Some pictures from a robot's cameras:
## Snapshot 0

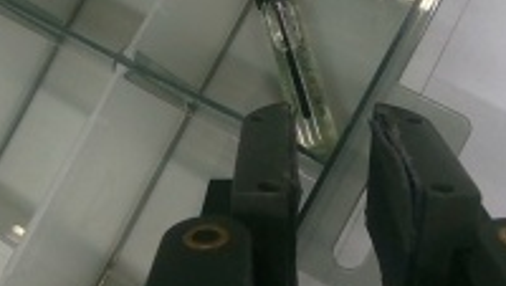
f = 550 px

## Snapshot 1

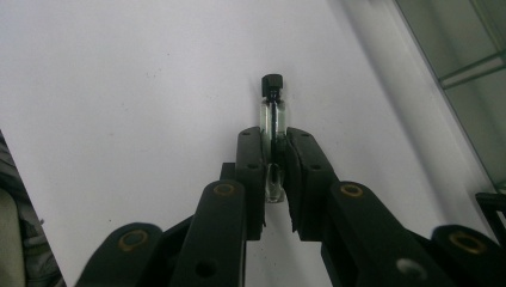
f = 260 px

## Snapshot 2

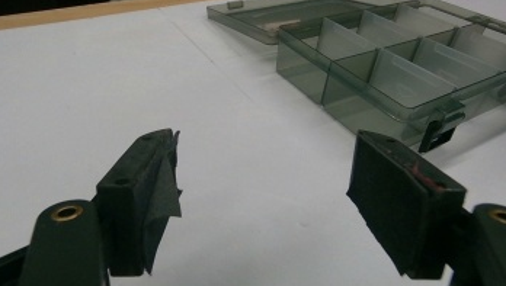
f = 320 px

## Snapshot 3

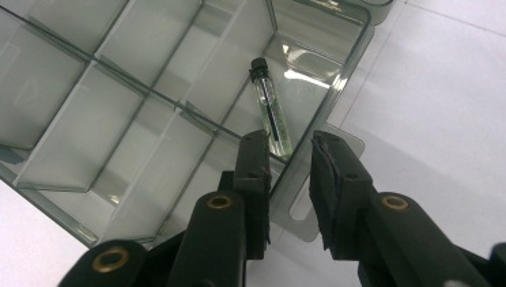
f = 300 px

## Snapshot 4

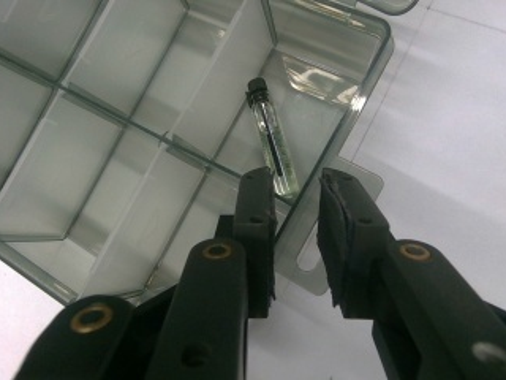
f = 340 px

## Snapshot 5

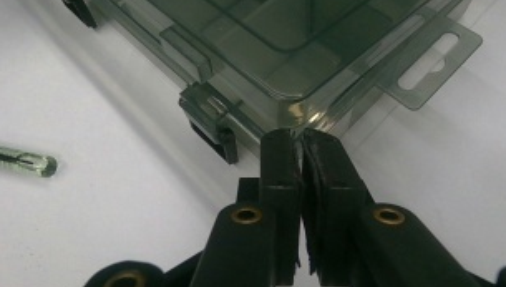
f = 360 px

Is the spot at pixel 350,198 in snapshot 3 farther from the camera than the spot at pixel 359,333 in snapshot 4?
No.
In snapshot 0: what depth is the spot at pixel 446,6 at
5.6 in.
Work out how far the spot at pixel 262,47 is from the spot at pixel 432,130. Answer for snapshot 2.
10.5 in.
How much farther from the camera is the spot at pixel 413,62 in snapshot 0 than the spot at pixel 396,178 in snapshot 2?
2.3 in.
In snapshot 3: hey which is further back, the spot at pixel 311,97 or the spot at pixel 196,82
The spot at pixel 311,97.
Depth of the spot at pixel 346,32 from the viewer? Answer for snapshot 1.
4.4 in.
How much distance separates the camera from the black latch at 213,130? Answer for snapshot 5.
5.4 in.
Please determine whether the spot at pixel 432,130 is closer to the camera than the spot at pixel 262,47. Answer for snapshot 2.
Yes.
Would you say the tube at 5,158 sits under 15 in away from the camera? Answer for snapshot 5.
Yes.
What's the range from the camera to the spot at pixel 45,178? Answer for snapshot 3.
5.4 in.
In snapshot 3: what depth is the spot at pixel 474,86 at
5.2 in.
